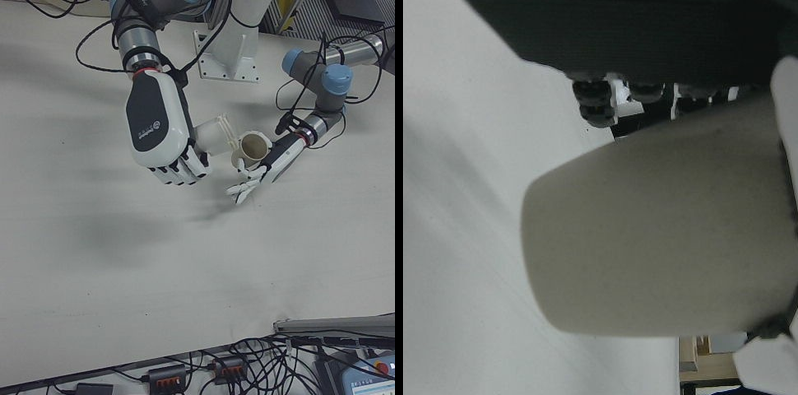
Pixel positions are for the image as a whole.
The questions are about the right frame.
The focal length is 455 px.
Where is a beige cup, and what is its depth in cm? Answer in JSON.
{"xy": [663, 251], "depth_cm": 10.9}
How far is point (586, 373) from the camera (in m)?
0.499
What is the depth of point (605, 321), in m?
0.123
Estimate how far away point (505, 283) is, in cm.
35.1
